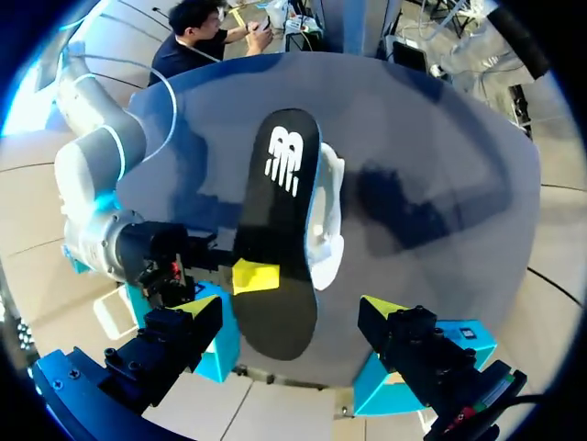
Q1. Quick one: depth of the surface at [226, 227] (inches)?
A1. 18.4 inches

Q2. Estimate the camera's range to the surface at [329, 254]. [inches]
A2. 10.8 inches

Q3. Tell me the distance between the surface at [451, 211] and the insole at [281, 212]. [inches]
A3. 16.8 inches

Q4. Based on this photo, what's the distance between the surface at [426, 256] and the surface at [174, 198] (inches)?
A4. 27.0 inches

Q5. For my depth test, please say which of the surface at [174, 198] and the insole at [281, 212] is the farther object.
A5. the surface at [174, 198]

